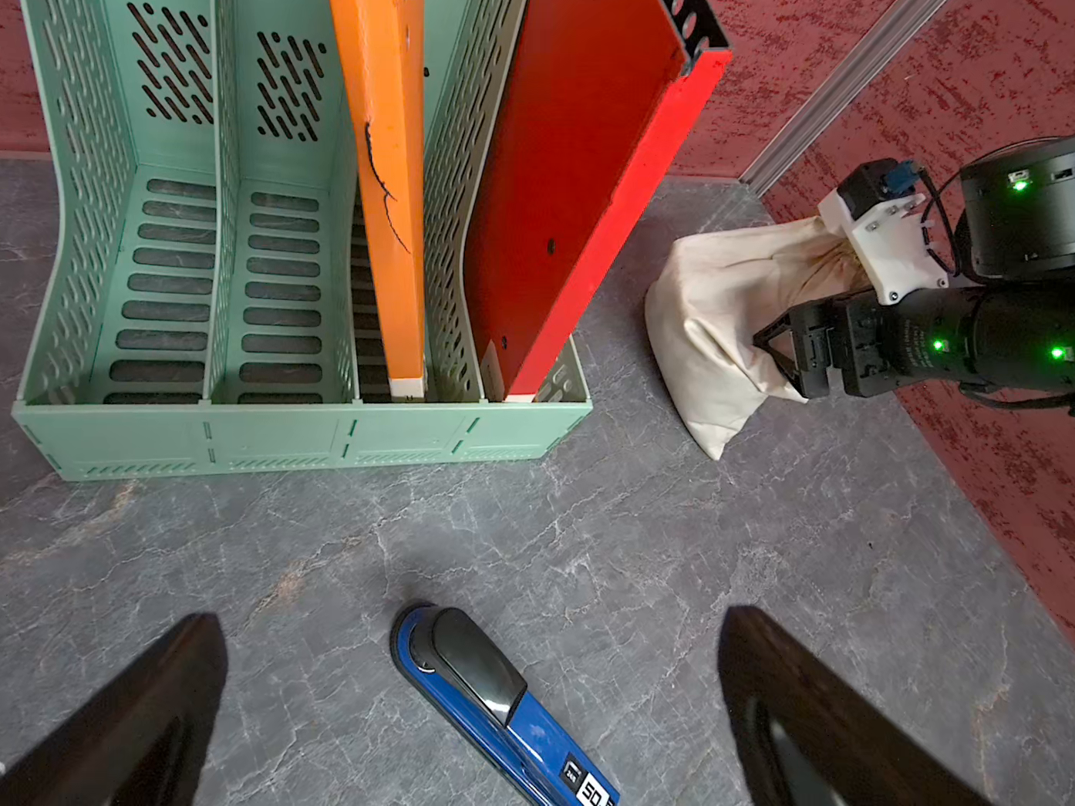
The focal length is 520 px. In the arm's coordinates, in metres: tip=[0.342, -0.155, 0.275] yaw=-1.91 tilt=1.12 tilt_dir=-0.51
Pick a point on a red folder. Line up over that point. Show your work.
Red folder: at (624, 45)
Going straight down, the gripper lands at: (322, 705)
Offset right in the image ≈ 0.050 m
Offset up in the image ≈ 0.178 m
Image right, in the arm's axes = (cos(yaw), sin(yaw)) = (cos(-1.91), sin(-1.91)) = (-0.333, -0.943)
Image up, in the arm's axes = (-sin(yaw), cos(yaw)) = (0.943, -0.333)
Move = offset right * image right + offset up * image up = 0.050 * (-0.333, -0.943) + 0.178 * (0.943, -0.333) = (0.151, -0.106) m
Goal = tip + move = (0.342, -0.155) + (0.151, -0.106) = (0.493, -0.261) m
Length of the move = sqrt(0.151^2 + (-0.106)^2) = 0.184 m
Lined up before the move (within 0.02 m)? 0.184 >= 0.02, so no
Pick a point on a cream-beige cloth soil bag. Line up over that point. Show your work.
Cream-beige cloth soil bag: at (732, 277)
Going straight down, the gripper lands at: (322, 705)
Offset right in the image ≈ 0.293 m
Offset up in the image ≈ 0.292 m
Image right, in the arm's axes = (cos(yaw), sin(yaw)) = (cos(-1.91), sin(-1.91)) = (-0.333, -0.943)
Image up, in the arm's axes = (-sin(yaw), cos(yaw)) = (0.943, -0.333)
Move = offset right * image right + offset up * image up = 0.293 * (-0.333, -0.943) + 0.292 * (0.943, -0.333) = (0.178, -0.374) m
Goal = tip + move = (0.342, -0.155) + (0.178, -0.374) = (0.520, -0.529) m
Length of the move = sqrt(0.178^2 + (-0.374)^2) = 0.414 m
Lined up before the move (within 0.02 m)? 0.414 >= 0.02, so no
